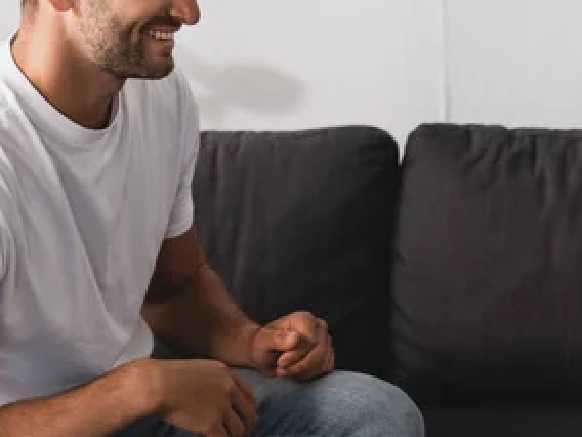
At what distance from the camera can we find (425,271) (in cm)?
223

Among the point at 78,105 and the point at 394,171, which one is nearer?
the point at 78,105

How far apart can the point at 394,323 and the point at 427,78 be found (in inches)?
18.7

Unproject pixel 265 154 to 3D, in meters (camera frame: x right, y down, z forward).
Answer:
(-0.04, -0.10, 2.32)

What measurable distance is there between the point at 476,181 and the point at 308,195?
9.8 inches

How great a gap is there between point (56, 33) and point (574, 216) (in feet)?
2.74

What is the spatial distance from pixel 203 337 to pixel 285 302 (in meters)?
0.25

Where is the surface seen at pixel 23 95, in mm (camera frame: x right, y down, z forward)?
(-309, -142, 1788)

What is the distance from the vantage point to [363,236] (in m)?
2.28

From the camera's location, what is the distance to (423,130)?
2.32m

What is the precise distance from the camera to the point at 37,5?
1786mm

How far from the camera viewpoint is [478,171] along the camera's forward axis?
225 centimetres

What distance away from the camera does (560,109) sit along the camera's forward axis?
8.29 feet

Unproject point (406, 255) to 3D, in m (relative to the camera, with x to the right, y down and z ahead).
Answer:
(0.17, 0.05, 2.26)

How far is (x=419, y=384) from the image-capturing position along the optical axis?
2249 millimetres

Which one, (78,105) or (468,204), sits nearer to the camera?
(78,105)

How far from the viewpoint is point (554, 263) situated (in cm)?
219

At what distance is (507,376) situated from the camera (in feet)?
7.22

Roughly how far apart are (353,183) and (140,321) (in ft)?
1.39

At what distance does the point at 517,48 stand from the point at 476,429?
27.2 inches
